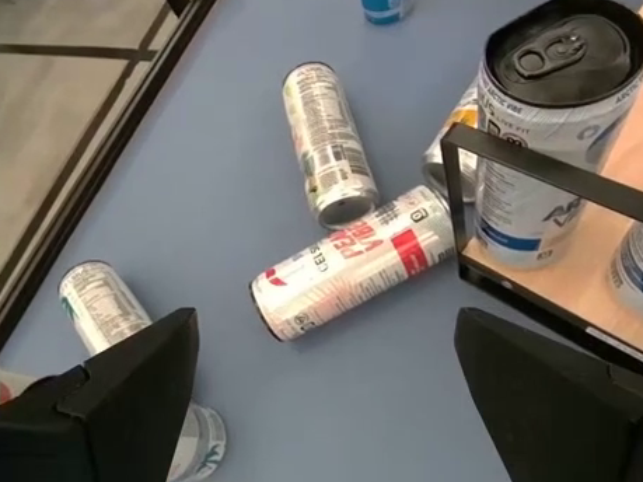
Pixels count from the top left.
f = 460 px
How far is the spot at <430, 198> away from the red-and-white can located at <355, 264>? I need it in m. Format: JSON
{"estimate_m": 0.071}
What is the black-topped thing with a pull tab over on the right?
A drink can
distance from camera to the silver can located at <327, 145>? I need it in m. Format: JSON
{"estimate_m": 0.376}
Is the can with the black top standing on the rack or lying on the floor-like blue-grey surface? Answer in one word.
Rack
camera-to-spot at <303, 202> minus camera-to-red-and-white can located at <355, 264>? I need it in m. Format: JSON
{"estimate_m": 0.098}
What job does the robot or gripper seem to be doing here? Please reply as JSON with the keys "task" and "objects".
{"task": "picking up and sorting or shelving items", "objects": "drink cans"}
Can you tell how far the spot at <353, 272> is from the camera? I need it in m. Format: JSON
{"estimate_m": 0.326}
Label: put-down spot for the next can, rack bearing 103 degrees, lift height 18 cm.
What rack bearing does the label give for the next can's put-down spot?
103 degrees
